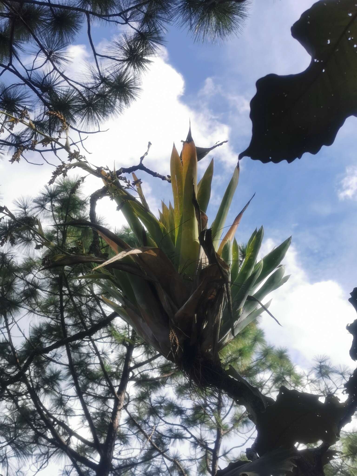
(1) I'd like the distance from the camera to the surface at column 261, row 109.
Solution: 77.0 centimeters.
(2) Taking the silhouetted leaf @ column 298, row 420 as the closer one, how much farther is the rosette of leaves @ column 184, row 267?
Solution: 19.3 centimeters.
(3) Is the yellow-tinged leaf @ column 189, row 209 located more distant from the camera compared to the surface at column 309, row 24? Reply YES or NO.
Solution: YES.
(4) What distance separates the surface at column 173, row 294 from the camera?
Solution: 126.8 centimeters.
